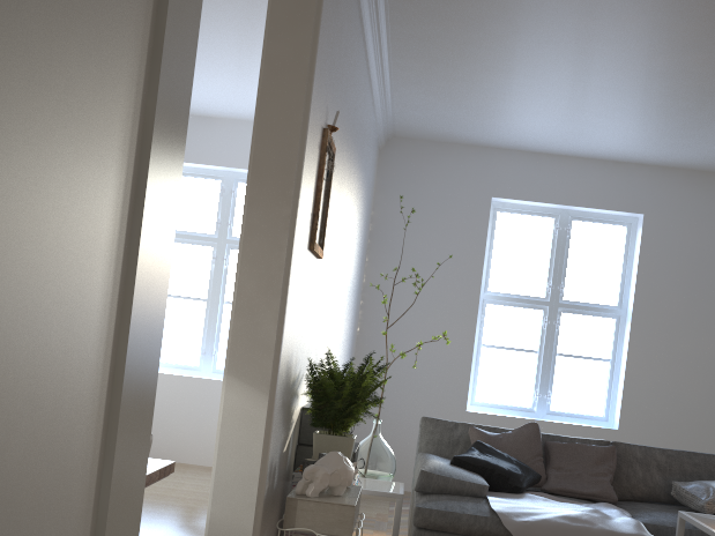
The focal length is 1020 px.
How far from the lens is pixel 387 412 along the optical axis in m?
8.09

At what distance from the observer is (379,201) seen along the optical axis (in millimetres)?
8231

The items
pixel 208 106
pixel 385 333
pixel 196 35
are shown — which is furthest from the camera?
pixel 208 106

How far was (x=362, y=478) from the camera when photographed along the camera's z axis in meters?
5.32

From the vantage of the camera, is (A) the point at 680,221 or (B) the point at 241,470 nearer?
(B) the point at 241,470

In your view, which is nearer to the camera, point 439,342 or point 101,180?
point 101,180

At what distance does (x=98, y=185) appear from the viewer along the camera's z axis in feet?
3.06

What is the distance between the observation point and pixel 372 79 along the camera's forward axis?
6.19 metres

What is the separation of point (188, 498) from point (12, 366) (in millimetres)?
5957

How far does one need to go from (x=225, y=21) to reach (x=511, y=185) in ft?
10.5

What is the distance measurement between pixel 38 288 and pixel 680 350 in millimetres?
7750

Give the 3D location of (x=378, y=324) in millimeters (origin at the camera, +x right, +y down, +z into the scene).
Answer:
(166, 448, 8150)

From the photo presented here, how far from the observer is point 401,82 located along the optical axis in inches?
259

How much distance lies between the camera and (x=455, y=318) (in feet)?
26.7

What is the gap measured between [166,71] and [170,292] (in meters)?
7.56

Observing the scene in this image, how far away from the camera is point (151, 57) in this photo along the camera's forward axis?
1.06m

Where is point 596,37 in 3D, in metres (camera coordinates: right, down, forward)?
(1.20, -1.15, 5.25)

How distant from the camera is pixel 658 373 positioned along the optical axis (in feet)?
26.3

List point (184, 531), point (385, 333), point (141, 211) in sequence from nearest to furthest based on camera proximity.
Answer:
point (141, 211), point (184, 531), point (385, 333)

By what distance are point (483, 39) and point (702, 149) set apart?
262 centimetres

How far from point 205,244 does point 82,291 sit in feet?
25.1

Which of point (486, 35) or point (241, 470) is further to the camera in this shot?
point (486, 35)

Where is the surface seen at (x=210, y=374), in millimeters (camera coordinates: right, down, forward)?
(-1207, 880, 8391)
